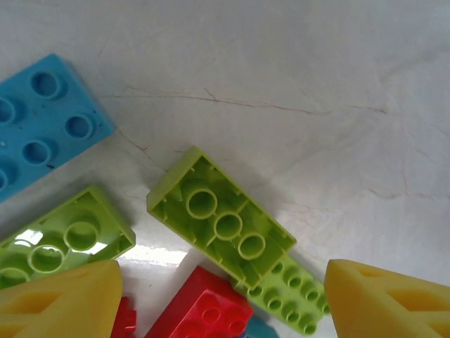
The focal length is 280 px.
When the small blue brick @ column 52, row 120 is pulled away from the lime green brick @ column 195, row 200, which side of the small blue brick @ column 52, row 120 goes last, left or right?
right
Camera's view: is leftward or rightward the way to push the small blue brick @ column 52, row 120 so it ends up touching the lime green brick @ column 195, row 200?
rightward
